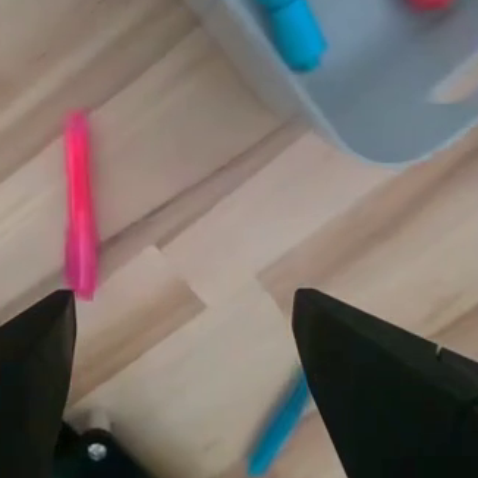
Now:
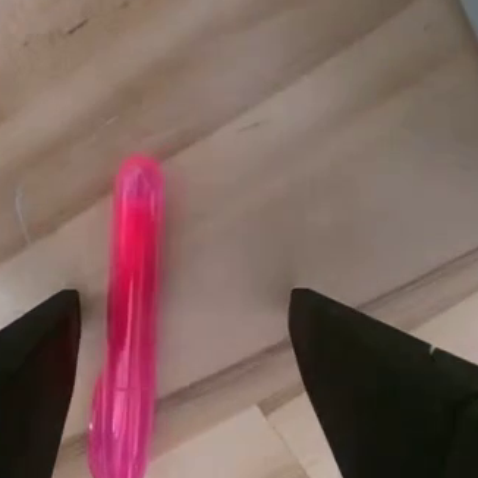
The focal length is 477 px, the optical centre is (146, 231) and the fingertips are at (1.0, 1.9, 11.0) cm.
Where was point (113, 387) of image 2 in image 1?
[76, 231]
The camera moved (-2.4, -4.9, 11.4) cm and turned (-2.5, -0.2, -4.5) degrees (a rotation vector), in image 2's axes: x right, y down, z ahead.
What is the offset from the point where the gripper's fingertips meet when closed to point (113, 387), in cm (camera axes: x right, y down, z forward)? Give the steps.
Same point in image 1: (76, 231)
Lens distortion: small
Without the rotation = (76, 231) rotated by (2.5, 0.2, 4.5) degrees = (79, 205)
Parallax in y = 205 − 387 = -182 px
Pixels from centre = 205 − 231 = -26 px
Depth = (focal length × move down − pixels from centre × move ahead) / parallax = (477 × (-4.9) − (-26) × 11.4) / (-182) = (-2337.3 − (-296.4)) / (-182) = -2040.9 / (-182) = 11.2 cm
Right of the camera = (x − centre x) × depth / focal length = (113 − 146) × 11.2 / 477 = -0.8 cm
Down from the camera = (y − centre y) × depth / focal length = (387 − 231) × 11.2 / 477 = 3.7 cm
Offset = (right, down, depth) − fingertips = (-0.8, 3.7, 11.2) − (1.0, 1.9, 11.0) = (-1.8, 1.8, 0.2) cm
Between the fingers? maybe
